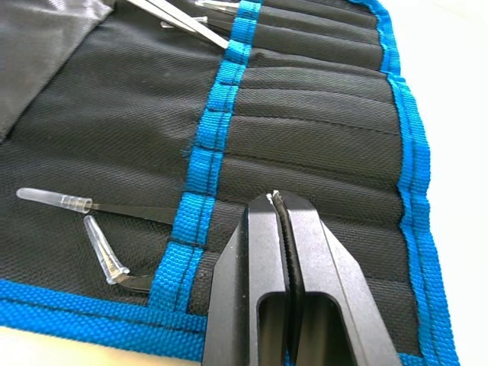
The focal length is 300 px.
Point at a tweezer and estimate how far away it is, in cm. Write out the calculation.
Position in the image: (81, 205)
Edges: (16, 194), (174, 217)
Span in the image = √((174 - 16)² + (217 - 194)²) = 160 px
True span ≈ 5.8 cm
Distance from the camera = focal length × true span / span in the image = 300 × 5.8 / 160 = 10.9 cm
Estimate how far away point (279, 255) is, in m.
0.064
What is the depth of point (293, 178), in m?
0.114
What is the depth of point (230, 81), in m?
0.138
